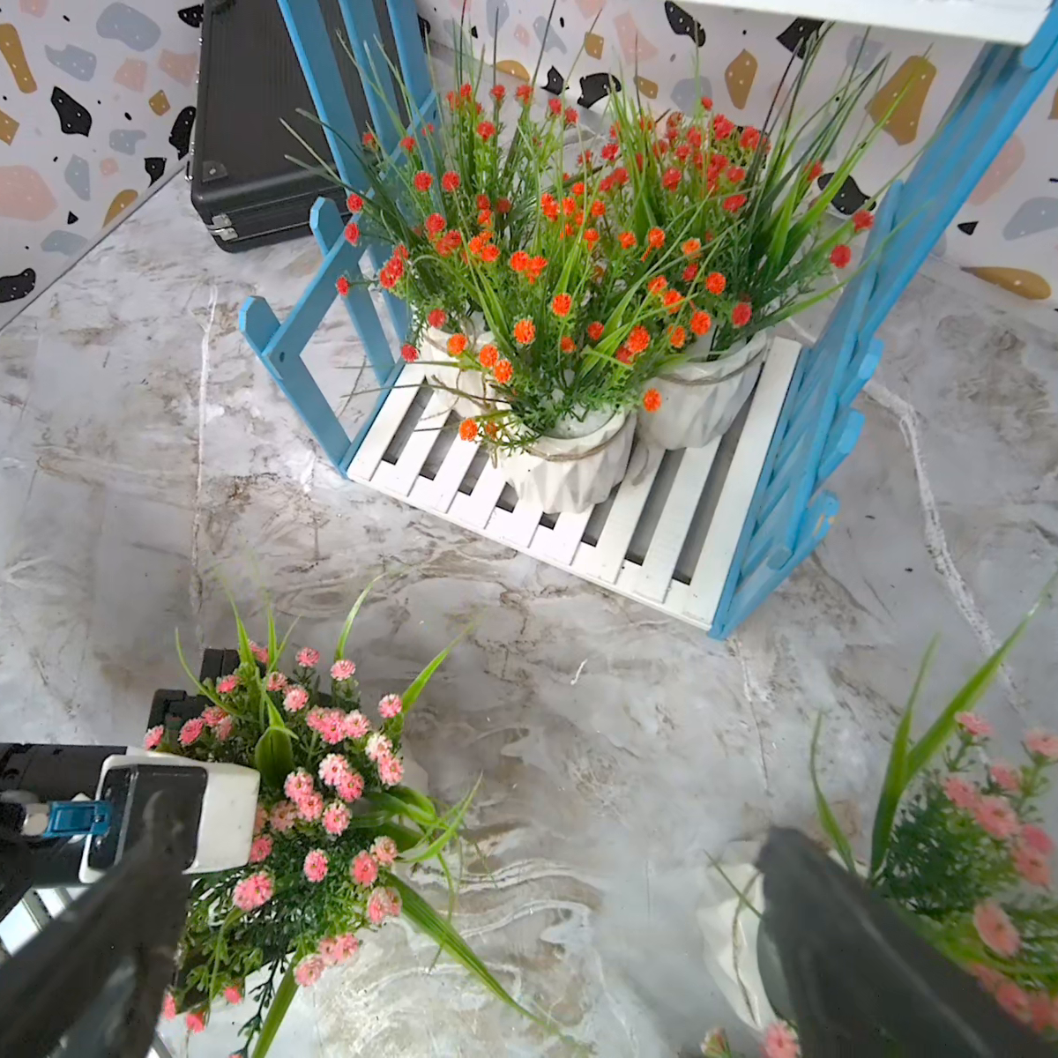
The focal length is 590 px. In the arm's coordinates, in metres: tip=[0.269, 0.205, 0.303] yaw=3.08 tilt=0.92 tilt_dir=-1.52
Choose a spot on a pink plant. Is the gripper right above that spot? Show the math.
Pink plant: pixel (1002, 938)
Spot straight below the gripper: (546, 842)
Offset right in the image ≈ 0.135 m
Offset up in the image ≈ -0.020 m
Image right, in the arm's axes = (cos(yaw), sin(yaw)) = (cos(3.08), sin(3.08)) = (-0.998, 0.062)
Image up, in the arm's axes = (-sin(yaw), cos(yaw)) = (-0.062, -0.998)
Move = offset right × image right + offset up × image up = 0.135 × (-0.998, 0.062) + (-0.020) × (-0.062, -0.998) = (-0.133, 0.028) m
Target = tip + move = (0.269, 0.205) + (-0.133, 0.028) = (0.136, 0.233) m
Length of the move = √((-0.133)² + 0.028²) = 0.136 m
Lined up (within 0.02 m)? 0.136 ≥ 0.02, so no
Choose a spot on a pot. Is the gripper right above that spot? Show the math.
Pot: pixel (572, 465)
Spot straight below the gripper: (546, 842)
Offset right in the image ≈ 0.026 m
Offset up in the image ≈ 0.188 m
Image right, in the arm's axes = (cos(yaw), sin(yaw)) = (cos(3.08), sin(3.08)) = (-0.998, 0.062)
Image up, in the arm's axes = (-sin(yaw), cos(yaw)) = (-0.062, -0.998)
Move = offset right × image right + offset up × image up = 0.026 × (-0.998, 0.062) + 0.188 × (-0.062, -0.998) = (-0.038, -0.186) m
Target = tip + move = (0.269, 0.205) + (-0.038, -0.186) = (0.231, 0.019) m
Length of the move = √((-0.038)² + (-0.186)²) = 0.190 m
Lined up (within 0.02 m)? 0.190 ≥ 0.02, so no
